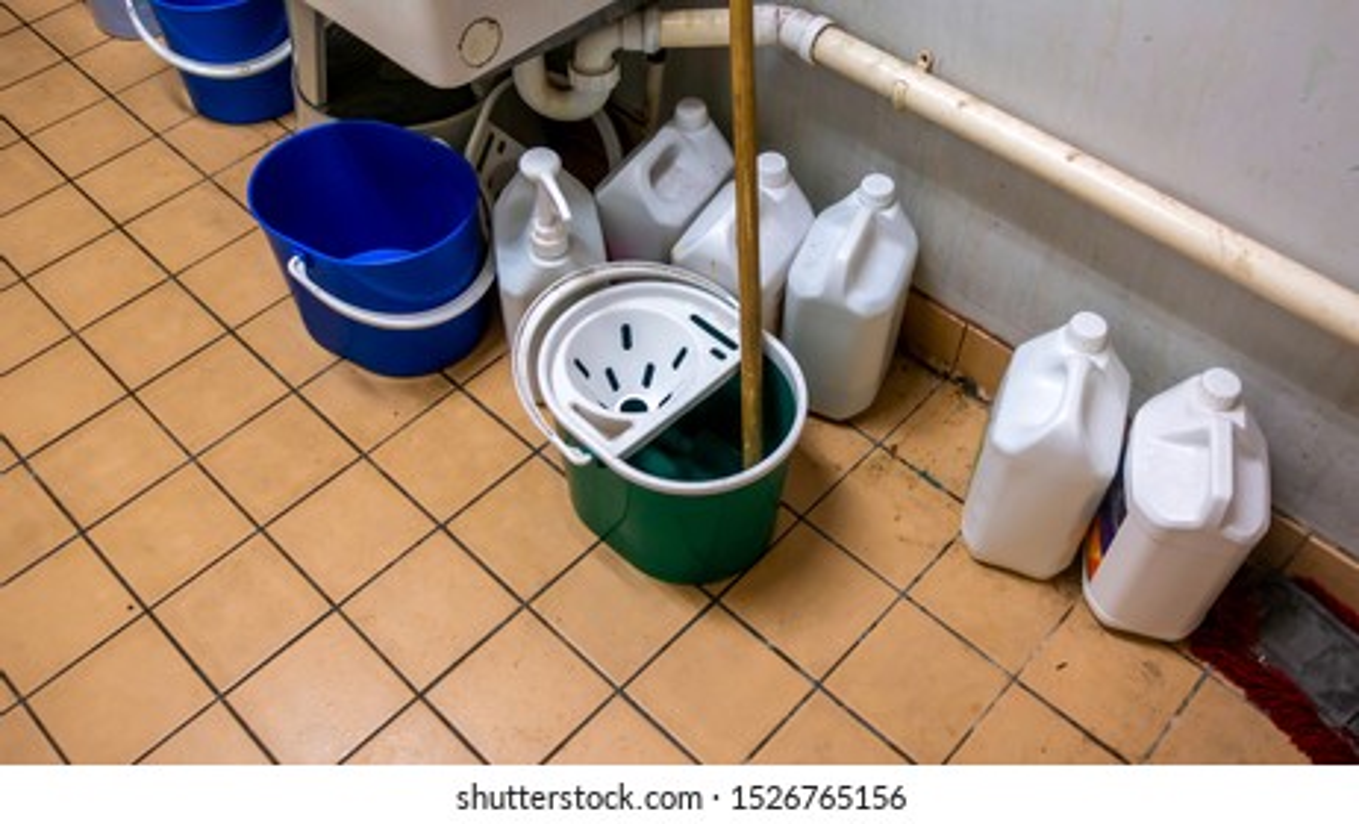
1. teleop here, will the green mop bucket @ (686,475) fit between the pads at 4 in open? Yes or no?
no
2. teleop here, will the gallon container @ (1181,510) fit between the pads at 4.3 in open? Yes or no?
no
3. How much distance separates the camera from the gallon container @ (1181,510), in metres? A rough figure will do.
1.67 m
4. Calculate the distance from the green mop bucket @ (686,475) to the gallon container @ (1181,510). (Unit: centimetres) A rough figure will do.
55 cm
